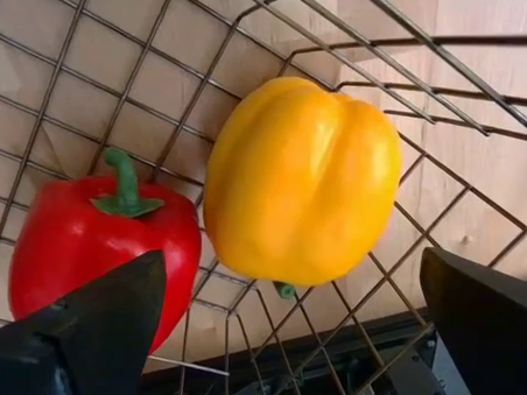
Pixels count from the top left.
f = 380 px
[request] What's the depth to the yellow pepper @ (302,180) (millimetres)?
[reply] It's roughly 133 mm from the lens.
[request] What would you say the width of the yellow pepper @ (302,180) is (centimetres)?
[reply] Close to 7.5 cm.
